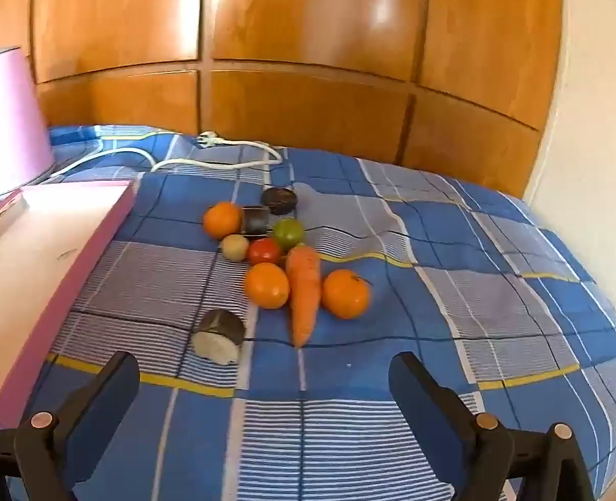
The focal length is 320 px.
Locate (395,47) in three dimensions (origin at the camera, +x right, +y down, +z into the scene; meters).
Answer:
(0.169, -0.359, 0.468)

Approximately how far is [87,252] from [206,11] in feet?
1.47

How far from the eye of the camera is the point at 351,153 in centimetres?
58.4

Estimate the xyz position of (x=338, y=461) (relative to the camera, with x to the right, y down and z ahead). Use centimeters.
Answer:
(2.2, 11.8, 14.9)

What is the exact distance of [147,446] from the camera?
133 millimetres

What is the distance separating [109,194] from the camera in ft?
1.05

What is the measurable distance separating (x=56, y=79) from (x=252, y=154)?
44.8 cm

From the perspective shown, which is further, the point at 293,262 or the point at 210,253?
the point at 210,253

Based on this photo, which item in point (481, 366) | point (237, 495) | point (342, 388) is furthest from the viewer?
point (481, 366)

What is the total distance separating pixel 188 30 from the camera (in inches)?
16.38

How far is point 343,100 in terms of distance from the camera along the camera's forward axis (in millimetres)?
524

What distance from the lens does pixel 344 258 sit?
0.31 meters

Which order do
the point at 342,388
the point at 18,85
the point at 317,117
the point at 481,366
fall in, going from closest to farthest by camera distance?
the point at 342,388 → the point at 481,366 → the point at 18,85 → the point at 317,117

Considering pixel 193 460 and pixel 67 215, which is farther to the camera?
pixel 67 215

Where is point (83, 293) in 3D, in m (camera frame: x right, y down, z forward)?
(-0.184, 0.035, 0.212)

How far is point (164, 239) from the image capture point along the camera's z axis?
0.960ft

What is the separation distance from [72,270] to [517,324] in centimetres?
41.4

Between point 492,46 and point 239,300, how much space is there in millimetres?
660

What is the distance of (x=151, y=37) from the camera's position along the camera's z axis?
0.41 metres

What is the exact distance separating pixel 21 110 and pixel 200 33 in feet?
1.05

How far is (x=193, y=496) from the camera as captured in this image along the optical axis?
0.387 feet

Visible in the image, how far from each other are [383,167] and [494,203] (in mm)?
231

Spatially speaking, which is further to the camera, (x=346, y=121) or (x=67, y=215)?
(x=346, y=121)
